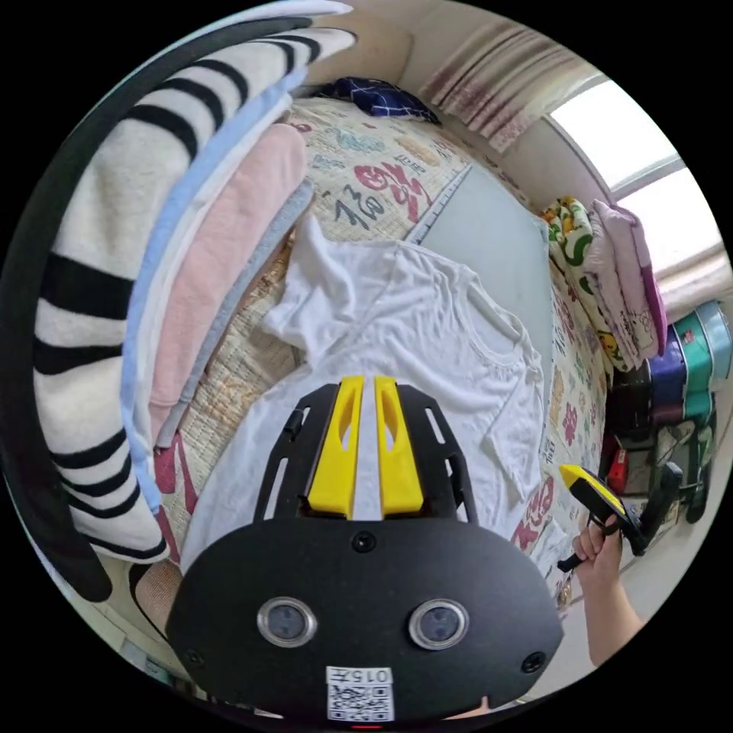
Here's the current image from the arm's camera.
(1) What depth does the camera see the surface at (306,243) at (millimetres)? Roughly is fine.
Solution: Approximately 277 millimetres.
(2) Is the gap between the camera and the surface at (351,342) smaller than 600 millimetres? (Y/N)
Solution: Y.
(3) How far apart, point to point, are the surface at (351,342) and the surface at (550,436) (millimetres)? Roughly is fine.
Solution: Approximately 579 millimetres.
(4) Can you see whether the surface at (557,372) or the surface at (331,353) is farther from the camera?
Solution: The surface at (557,372).
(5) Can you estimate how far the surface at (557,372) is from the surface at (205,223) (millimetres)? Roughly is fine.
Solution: Approximately 789 millimetres.
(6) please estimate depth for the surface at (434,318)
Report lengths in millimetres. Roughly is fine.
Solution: Approximately 306 millimetres.
